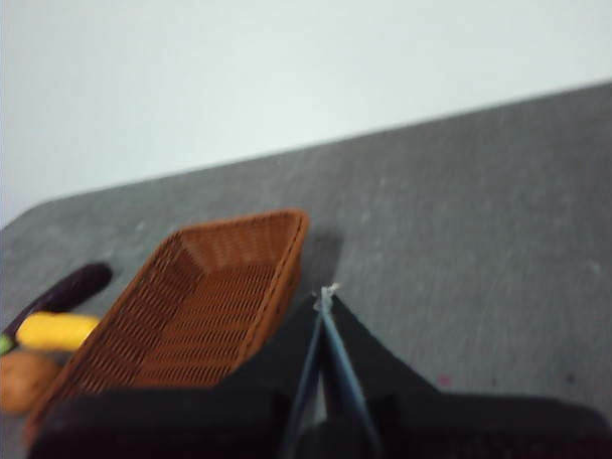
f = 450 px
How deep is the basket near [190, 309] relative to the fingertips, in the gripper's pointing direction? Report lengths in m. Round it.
Around 0.32 metres

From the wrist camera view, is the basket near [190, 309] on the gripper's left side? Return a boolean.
True

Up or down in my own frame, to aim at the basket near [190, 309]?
Down

